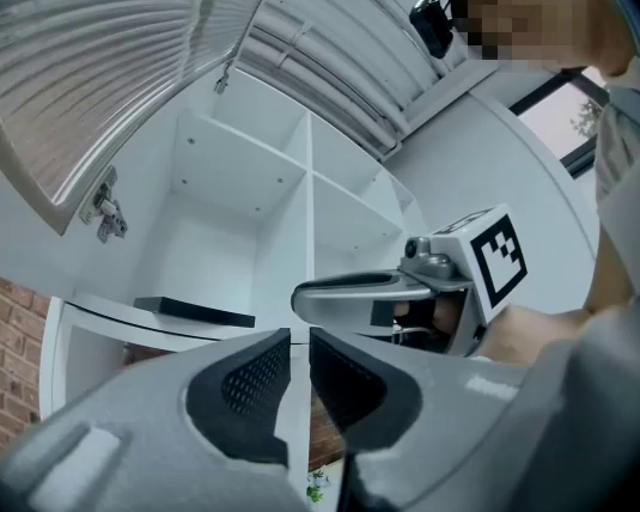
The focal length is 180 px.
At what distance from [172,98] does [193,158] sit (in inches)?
5.99

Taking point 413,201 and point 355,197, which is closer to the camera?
point 355,197

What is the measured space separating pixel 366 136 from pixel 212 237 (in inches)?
51.66

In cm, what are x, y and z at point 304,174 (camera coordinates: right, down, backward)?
(-3.1, -17.3, -35.6)

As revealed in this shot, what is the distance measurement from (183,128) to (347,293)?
14.94 inches

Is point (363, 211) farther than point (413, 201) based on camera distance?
No

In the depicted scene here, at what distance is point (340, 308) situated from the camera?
126 mm

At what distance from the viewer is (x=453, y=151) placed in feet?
3.350

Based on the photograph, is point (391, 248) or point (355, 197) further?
point (391, 248)

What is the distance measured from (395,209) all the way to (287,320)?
0.555 meters

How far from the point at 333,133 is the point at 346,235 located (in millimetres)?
363

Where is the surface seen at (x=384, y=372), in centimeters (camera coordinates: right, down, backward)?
(2.4, 4.3, -5.9)

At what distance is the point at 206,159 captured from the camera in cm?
29.8

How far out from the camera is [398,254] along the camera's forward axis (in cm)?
58.0

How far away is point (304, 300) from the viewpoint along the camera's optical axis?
0.134 m

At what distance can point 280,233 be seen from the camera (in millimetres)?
371

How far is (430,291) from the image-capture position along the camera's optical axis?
112 mm

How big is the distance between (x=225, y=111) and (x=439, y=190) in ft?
4.316

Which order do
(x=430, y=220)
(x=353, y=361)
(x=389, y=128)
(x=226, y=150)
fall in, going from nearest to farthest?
1. (x=353, y=361)
2. (x=226, y=150)
3. (x=430, y=220)
4. (x=389, y=128)

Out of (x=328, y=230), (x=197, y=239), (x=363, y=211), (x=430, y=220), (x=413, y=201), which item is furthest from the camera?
(x=430, y=220)

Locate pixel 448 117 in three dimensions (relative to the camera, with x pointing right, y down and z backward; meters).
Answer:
(1.059, -1.076, -1.058)

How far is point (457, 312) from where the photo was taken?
0.108m

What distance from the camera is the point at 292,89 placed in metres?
0.833
